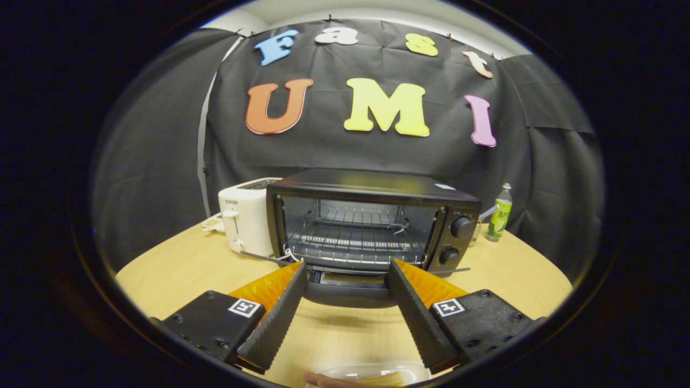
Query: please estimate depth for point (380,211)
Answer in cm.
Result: 46.9 cm
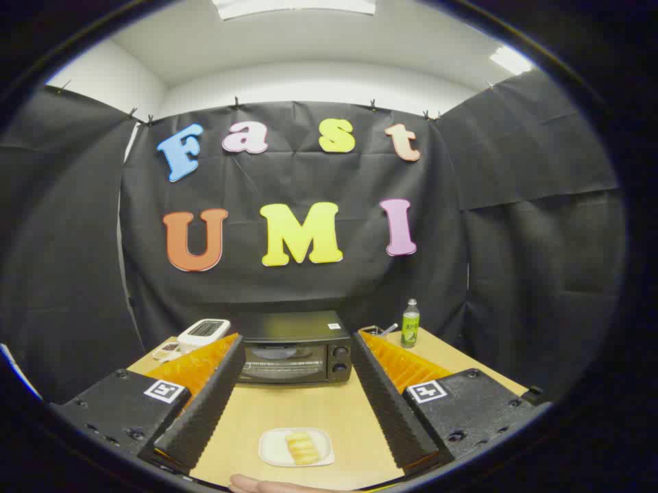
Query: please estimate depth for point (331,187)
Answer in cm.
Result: 107.8 cm
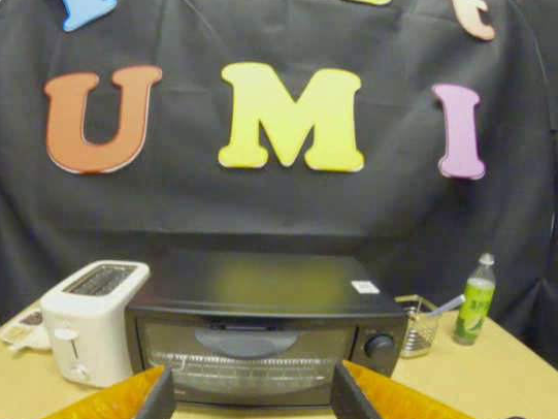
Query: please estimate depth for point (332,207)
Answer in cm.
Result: 79.7 cm
